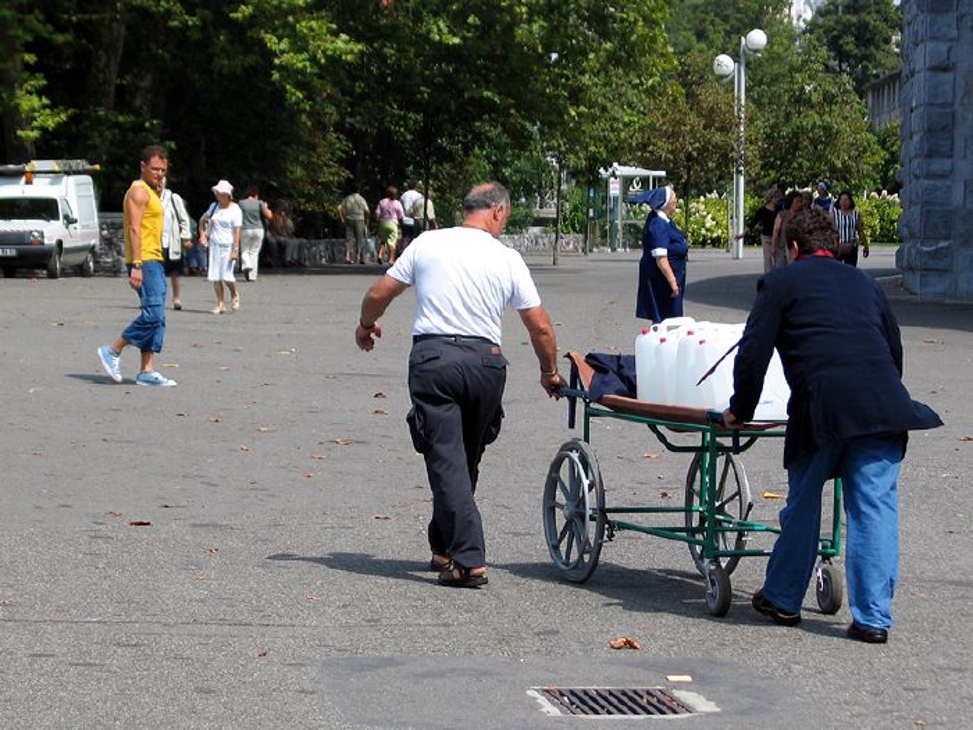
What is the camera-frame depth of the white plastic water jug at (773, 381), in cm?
786.3
